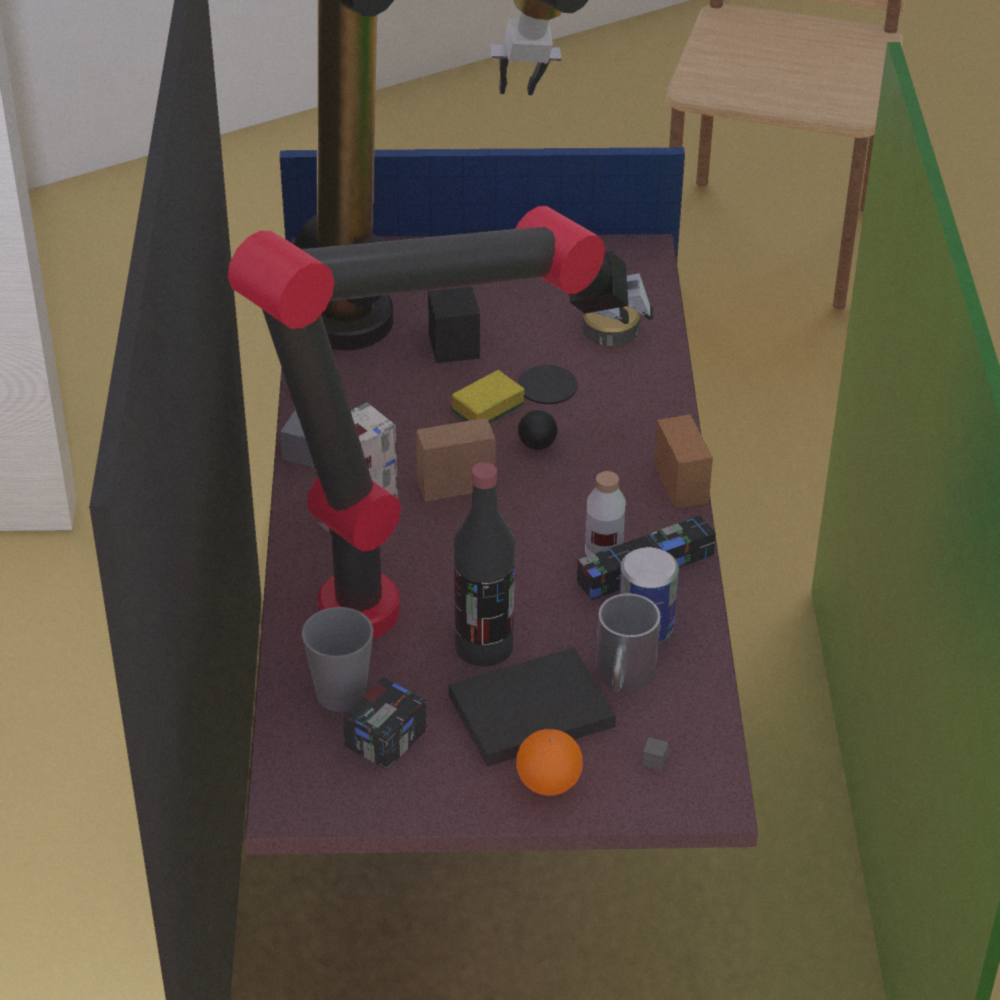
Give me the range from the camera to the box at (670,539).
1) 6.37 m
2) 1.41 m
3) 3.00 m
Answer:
3)
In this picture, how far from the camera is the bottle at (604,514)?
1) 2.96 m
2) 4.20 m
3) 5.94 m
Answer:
1)
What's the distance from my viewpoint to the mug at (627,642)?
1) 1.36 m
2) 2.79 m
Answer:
2)
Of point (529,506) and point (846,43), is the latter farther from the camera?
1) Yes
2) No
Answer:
1)
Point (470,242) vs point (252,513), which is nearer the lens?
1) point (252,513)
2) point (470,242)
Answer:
2)
